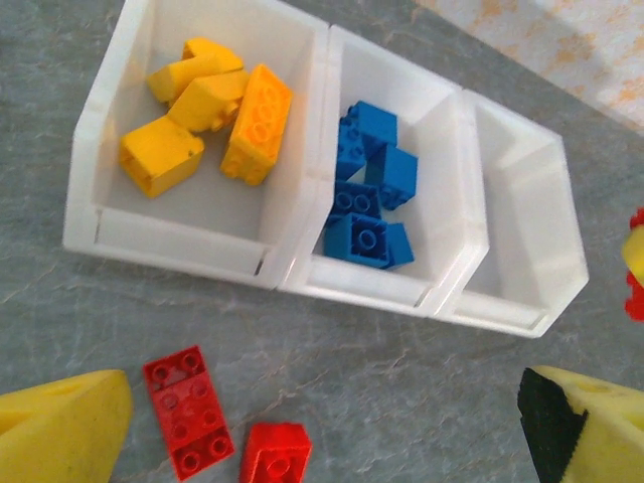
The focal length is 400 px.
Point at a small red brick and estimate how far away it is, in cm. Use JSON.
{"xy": [274, 454], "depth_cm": 21.9}
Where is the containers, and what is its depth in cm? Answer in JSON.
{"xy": [182, 236], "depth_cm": 21.9}
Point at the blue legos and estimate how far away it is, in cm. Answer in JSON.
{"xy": [367, 192], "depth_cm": 31.5}
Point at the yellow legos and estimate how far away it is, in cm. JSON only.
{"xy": [206, 112], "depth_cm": 24.7}
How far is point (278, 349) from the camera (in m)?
0.27
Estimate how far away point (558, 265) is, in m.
0.33
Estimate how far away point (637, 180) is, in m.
0.58
